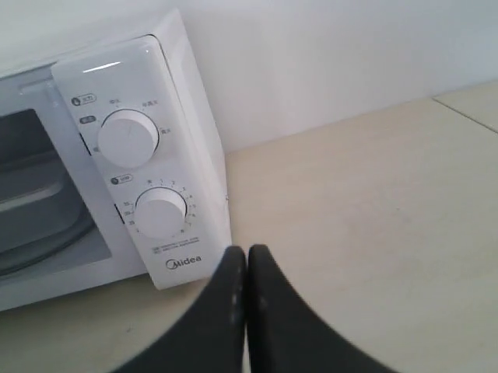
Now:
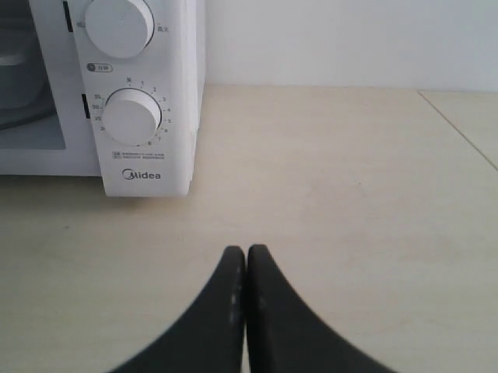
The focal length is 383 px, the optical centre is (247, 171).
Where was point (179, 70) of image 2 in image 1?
[190, 159]
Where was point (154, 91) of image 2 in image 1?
[173, 184]
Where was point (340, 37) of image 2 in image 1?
[337, 74]
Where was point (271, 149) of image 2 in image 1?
[302, 198]
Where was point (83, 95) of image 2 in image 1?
[115, 205]
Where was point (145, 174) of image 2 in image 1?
[186, 260]
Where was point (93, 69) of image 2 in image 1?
[117, 182]
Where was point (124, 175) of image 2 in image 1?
[168, 266]
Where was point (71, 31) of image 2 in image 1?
[90, 155]
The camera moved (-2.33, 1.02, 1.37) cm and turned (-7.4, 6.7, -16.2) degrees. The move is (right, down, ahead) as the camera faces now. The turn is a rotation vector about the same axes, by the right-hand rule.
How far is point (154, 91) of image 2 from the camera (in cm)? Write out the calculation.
Match in image 1: (173, 184)
Lens distortion: small
Corrected for the turn = (173, 184) rotated by (7.4, -6.7, 16.2) degrees = (131, 106)
Disparity in x = 131 - 154 = -23 px
Pixels from centre = 131 - 247 = -116 px
Depth = (focal length * move right - pixels from centre * move ahead) / disparity = (383 * (-2.33) - (-116) * 1.37) / (-23) = (-892.39 - (-158.92)) / (-23) = -733.47 / (-23) = 31.9 cm
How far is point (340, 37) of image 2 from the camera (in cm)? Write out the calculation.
Match in image 1: (337, 74)
Lens distortion: small
Corrected for the turn = (337, 74) rotated by (7.4, -6.7, 16.2) degrees = (324, 47)
Disparity in x = 324 - 340 = -16 px
Pixels from centre = 324 - 247 = 77 px
Depth = (focal length * move right - pixels from centre * move ahead) / disparity = (383 * (-2.33) - 77 * 1.37) / (-16) = (-892.39 - 105.49) / (-16) = -997.88 / (-16) = 62.4 cm
